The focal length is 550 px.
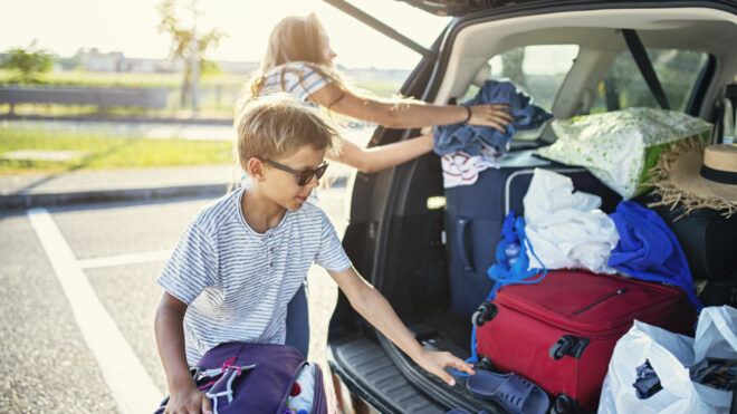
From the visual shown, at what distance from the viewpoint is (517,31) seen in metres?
2.29

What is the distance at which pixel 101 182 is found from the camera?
7461 mm

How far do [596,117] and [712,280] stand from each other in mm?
894

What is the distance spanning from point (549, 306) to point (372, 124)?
110 centimetres

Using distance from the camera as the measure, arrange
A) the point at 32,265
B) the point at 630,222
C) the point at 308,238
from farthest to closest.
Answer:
1. the point at 32,265
2. the point at 630,222
3. the point at 308,238

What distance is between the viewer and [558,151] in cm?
259

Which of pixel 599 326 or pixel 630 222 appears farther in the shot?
pixel 630 222

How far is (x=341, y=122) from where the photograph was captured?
89.4 inches

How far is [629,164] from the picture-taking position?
2395 mm

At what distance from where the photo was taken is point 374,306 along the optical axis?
1819mm

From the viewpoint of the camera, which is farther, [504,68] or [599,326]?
[504,68]

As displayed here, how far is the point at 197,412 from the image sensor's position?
1308 millimetres

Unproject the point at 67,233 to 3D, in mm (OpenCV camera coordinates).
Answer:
(-3032, 270, 5496)

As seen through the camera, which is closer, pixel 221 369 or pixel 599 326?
pixel 221 369

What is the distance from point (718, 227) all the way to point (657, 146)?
1.47 ft

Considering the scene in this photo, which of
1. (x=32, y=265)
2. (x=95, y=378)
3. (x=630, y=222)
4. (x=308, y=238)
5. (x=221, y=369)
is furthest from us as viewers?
(x=32, y=265)

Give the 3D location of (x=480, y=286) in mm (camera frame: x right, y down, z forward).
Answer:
(534, 377, 2598)

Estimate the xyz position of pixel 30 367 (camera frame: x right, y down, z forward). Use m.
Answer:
(-1.88, 0.89, 3.03)

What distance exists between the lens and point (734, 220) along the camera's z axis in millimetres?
2172

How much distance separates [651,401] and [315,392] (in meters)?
0.94

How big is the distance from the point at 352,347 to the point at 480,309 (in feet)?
2.20

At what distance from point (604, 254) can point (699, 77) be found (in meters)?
2.01

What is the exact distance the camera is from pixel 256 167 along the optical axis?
1596 millimetres
